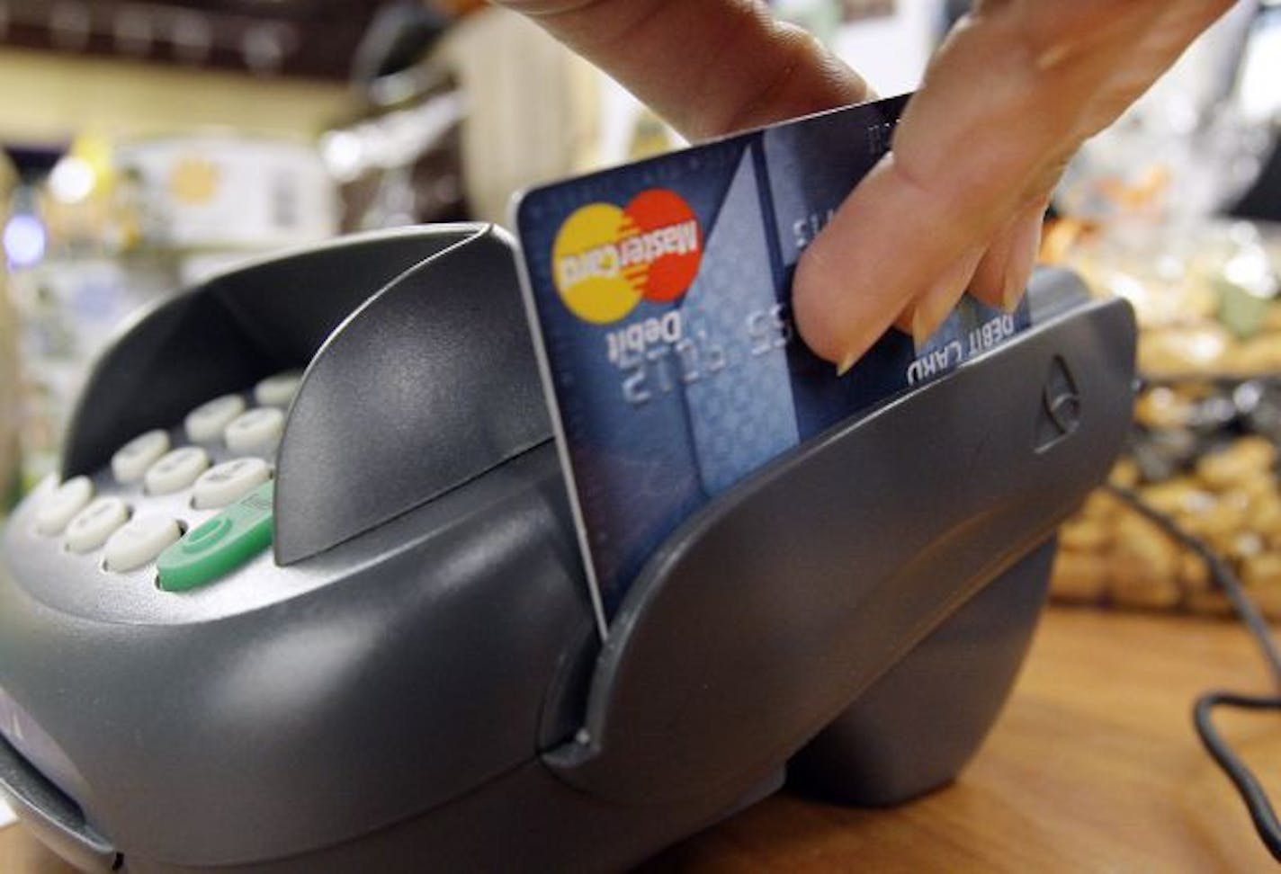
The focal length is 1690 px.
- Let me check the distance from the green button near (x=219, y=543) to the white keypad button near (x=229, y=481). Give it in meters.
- Just about 0.020 m.
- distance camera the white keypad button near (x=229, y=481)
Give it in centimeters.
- Its depth is about 21.0 cm.
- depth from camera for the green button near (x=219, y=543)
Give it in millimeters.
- Somewhere near 192 mm.
